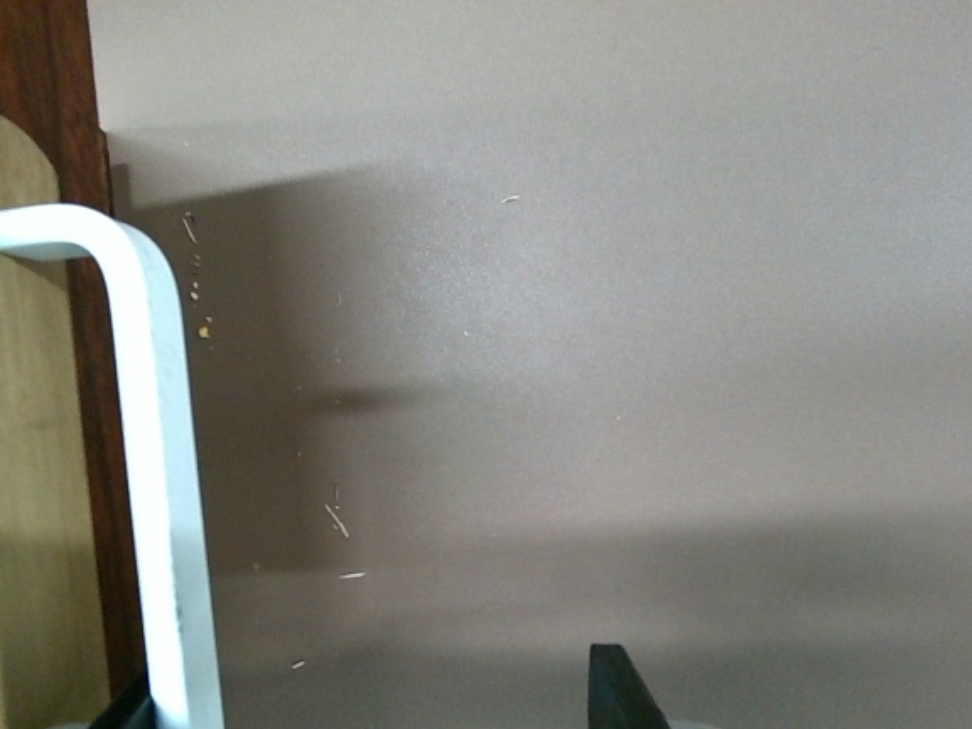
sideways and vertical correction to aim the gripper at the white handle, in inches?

left by 2.7, up by 4.0

